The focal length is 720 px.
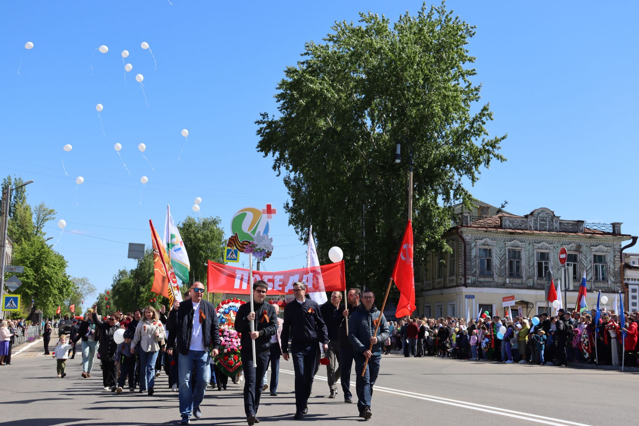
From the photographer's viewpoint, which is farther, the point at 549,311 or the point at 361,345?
the point at 549,311

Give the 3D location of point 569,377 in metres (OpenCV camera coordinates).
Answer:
(6.56, 4.31, 18.97)

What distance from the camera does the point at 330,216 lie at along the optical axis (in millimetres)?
43906

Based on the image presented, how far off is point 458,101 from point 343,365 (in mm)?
30607

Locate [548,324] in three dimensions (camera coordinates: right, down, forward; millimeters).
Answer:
(8261, 4014, 26047)

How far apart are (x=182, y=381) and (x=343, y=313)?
3.11 meters

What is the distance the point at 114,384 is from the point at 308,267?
16.5 feet

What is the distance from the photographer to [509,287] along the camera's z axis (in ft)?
167

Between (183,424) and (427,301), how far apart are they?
1902 inches

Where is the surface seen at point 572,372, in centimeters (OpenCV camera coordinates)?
(740, 467, 2116)

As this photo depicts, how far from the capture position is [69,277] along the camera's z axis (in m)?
59.2

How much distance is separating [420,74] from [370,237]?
9.95 meters

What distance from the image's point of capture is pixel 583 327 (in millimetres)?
24297

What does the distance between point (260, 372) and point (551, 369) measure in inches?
598

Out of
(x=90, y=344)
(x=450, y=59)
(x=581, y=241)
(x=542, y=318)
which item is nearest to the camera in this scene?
(x=90, y=344)

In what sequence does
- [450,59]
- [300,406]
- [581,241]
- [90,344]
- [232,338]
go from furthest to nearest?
[581,241] → [450,59] → [90,344] → [232,338] → [300,406]

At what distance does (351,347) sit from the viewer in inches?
443

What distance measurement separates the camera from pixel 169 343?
10.8 meters

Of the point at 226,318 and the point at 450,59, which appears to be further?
the point at 450,59

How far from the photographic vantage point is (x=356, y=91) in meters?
41.5

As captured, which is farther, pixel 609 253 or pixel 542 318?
pixel 609 253

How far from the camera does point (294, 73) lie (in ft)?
149

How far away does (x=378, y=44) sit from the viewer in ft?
131
